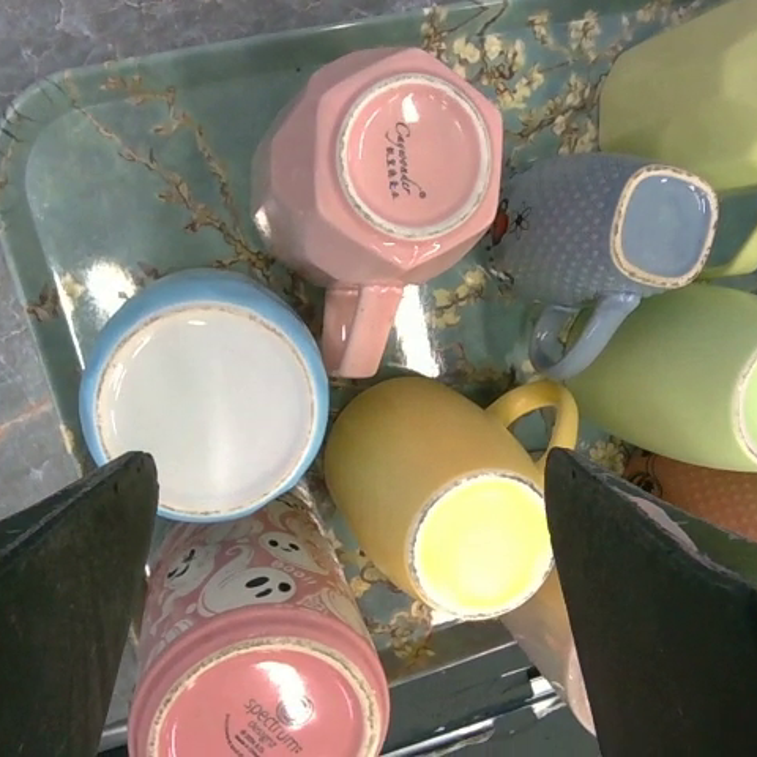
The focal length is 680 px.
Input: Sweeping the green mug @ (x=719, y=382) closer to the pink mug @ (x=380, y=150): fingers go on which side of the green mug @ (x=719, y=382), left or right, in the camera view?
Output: right
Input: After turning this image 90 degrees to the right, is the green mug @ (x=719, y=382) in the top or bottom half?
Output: bottom
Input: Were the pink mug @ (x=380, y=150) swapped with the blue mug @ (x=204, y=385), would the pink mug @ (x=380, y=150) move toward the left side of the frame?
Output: yes
